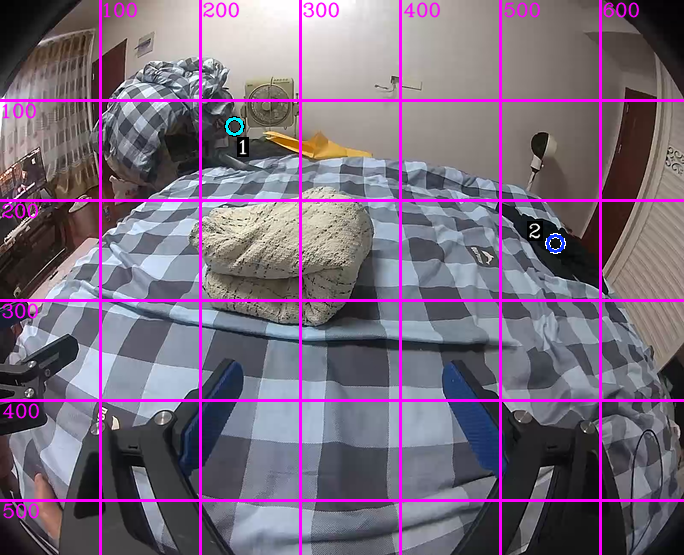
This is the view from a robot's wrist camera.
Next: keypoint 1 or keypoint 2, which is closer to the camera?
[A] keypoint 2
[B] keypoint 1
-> A
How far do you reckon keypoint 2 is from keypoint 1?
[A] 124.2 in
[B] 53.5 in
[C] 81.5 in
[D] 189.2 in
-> C
